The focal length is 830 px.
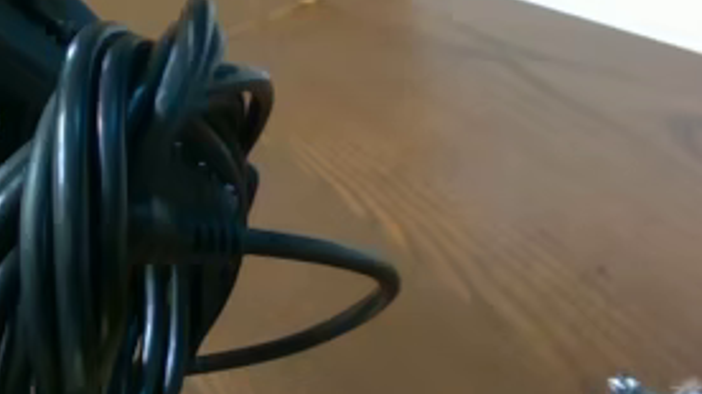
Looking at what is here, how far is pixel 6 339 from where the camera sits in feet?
0.385

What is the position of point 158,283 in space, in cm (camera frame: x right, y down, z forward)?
(-4.1, 1.9, 17.3)

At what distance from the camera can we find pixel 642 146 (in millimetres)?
717

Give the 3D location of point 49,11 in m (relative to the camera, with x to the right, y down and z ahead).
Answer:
(-0.077, -0.048, 0.202)

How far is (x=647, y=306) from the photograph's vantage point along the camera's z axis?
1.870 ft

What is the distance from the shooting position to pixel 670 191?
66.3 centimetres

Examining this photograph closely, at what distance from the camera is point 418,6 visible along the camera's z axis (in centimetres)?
102.9

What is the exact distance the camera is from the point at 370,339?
1.896 ft

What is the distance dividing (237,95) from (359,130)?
0.635m

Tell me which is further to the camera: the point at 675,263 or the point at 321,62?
the point at 321,62

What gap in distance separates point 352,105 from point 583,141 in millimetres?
227

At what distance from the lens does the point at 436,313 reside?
0.590m

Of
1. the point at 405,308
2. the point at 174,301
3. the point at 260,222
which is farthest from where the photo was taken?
the point at 260,222

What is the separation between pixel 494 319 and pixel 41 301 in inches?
19.17

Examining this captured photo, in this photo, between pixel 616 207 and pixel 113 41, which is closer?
pixel 113 41

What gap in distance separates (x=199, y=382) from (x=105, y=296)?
463mm

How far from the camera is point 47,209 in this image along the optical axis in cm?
11.4

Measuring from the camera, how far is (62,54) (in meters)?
0.188

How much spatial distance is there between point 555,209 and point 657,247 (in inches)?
3.03

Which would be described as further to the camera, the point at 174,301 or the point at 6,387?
the point at 174,301

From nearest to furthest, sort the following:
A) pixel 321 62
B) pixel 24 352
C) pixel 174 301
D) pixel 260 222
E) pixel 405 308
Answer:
pixel 24 352
pixel 174 301
pixel 405 308
pixel 260 222
pixel 321 62

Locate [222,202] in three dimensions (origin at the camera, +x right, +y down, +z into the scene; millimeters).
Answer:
(-30, 1, 188)
